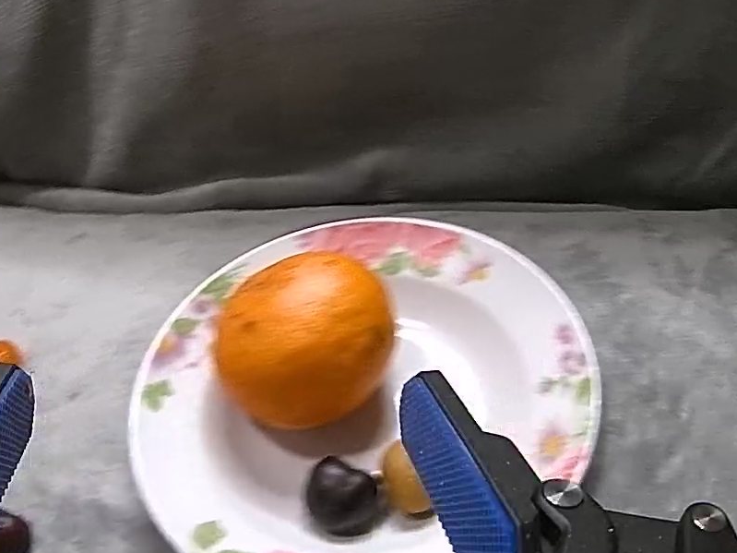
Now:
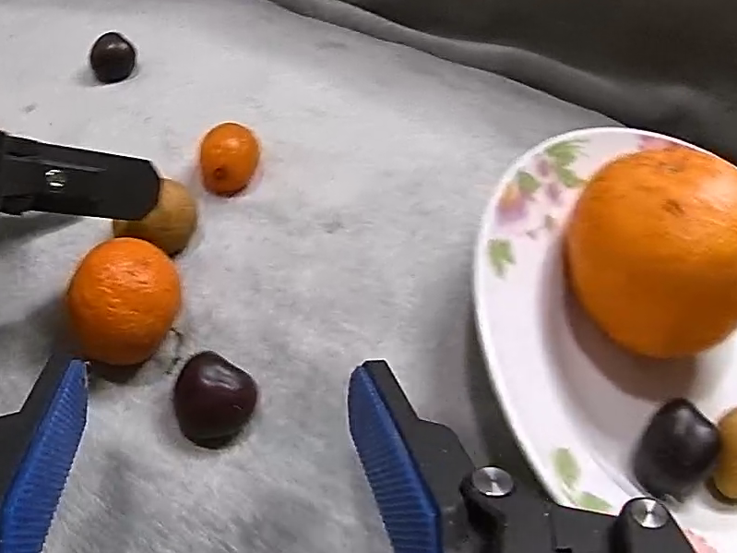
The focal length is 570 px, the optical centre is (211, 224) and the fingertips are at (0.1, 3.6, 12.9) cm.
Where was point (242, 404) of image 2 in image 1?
[19, 535]
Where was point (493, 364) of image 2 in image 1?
[143, 478]
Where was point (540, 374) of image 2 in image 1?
[199, 470]
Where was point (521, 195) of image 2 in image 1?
[179, 338]
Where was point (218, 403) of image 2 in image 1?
[3, 538]
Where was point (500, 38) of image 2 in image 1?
[211, 176]
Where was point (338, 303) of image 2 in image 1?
[78, 452]
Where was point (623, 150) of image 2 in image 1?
[263, 266]
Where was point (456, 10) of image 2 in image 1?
[167, 168]
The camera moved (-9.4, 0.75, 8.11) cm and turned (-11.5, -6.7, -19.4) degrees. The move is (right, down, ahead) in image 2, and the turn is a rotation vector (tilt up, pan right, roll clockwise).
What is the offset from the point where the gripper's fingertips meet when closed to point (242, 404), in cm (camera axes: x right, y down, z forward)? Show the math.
Same point in image 1: (19, 535)
Lens distortion: too large to triangulate
Depth by eye ≈ 14.4 cm
Right of the camera ≈ 0.8 cm
Down from the camera ≈ 4.7 cm
Offset = (right, down, depth) − fingertips = (0.8, 4.7, 14.4) − (0.1, 3.6, 12.9) = (0.7, 1.1, 1.5) cm
Between the fingers? maybe
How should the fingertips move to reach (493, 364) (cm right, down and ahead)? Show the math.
Same point in image 1: (143, 478)
Lens distortion: too large to triangulate
Depth by eye ≈ 12.4 cm
Right of the camera ≈ 6.9 cm
Down from the camera ≈ 3.4 cm
Offset = (right, down, depth) − fingertips = (6.9, 3.4, 12.4) − (0.1, 3.6, 12.9) = (6.8, -0.2, -0.5) cm
Between the fingers? no
